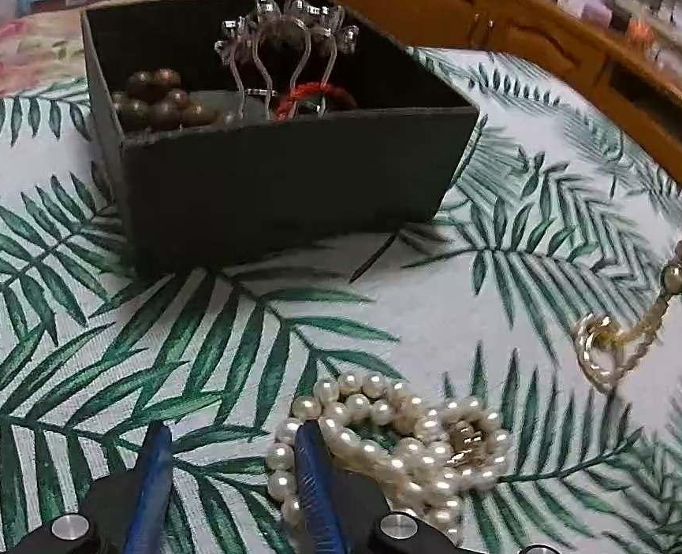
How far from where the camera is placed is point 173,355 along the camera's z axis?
0.455ft

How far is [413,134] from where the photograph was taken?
0.161 metres

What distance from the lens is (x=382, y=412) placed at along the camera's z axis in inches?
5.51

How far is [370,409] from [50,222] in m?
0.135

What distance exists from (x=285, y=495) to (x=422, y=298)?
9.0cm

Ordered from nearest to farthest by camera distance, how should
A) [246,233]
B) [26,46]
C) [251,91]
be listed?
1. [246,233]
2. [251,91]
3. [26,46]

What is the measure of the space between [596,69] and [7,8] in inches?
77.94

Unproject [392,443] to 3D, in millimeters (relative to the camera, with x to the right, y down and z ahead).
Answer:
(16, 48, 138)

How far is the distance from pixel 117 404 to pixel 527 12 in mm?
1414

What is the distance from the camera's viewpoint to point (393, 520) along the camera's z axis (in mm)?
79

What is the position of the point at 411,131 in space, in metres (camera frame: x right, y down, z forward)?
(0.025, -0.049, 0.159)

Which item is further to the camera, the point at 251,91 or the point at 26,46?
the point at 26,46

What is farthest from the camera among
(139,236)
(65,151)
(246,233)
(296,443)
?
(65,151)

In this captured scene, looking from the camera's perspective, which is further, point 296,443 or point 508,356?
point 508,356

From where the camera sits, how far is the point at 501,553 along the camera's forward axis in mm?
122

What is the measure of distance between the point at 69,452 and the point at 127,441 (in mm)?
17

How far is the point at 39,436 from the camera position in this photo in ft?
0.361

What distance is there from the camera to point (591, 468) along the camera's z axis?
0.149 meters

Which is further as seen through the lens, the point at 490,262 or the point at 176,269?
the point at 490,262

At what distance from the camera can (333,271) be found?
0.580ft

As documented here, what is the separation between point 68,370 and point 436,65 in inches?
12.81

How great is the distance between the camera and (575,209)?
254 millimetres

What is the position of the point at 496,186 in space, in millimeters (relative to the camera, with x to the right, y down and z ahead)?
(83, -48, 244)
